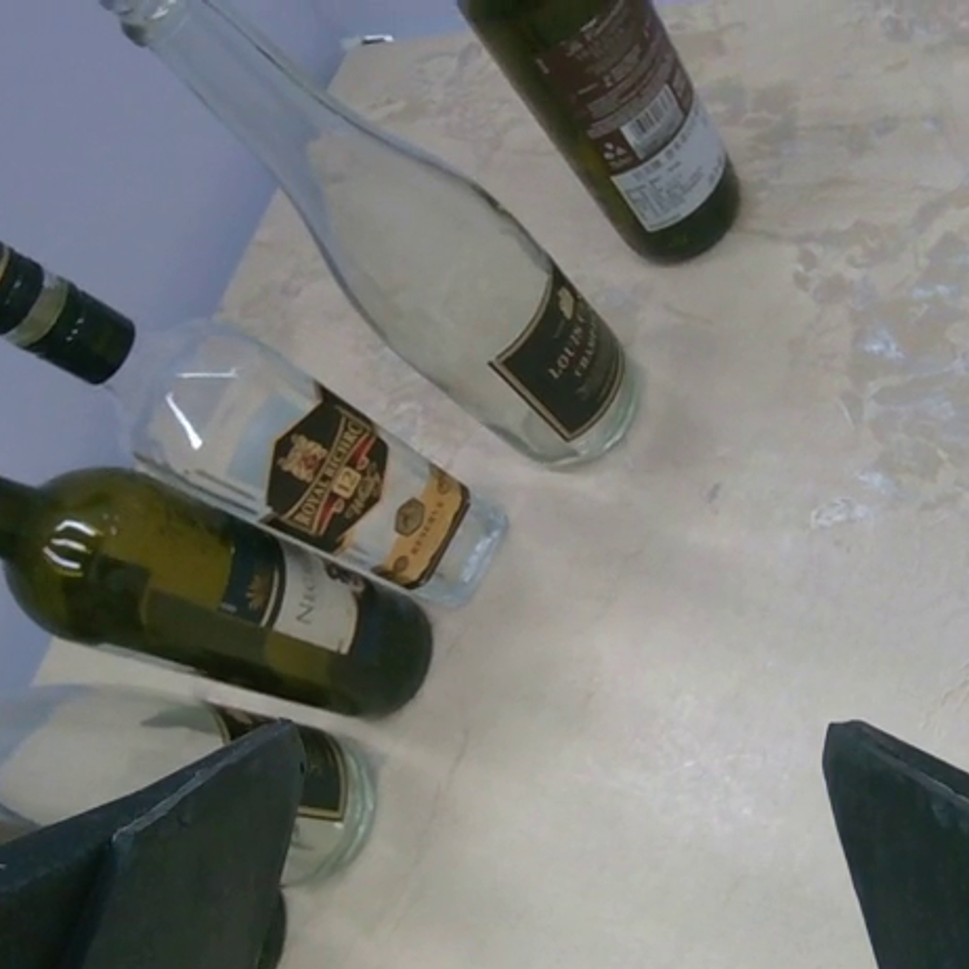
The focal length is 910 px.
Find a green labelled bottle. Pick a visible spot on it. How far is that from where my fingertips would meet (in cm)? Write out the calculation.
Where the fingertips would meet: pixel (561, 739), depth ~ 14.6 cm
Green labelled bottle: pixel (143, 575), depth ~ 35.4 cm
Forward = object depth - fingertip depth = 35.4 - 14.6 = 20.8 cm
Right of the fingertips ~ -16.7 cm
Down from the fingertips ~ -1.2 cm
Distance = sqrt(forward**2 + right**2 + down**2) = sqrt(20.8**2 + (-16.7)**2 + (-1.2)**2) = 26.7 cm
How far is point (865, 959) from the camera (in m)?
0.351
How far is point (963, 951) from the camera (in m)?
0.096
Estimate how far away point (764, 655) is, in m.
0.415
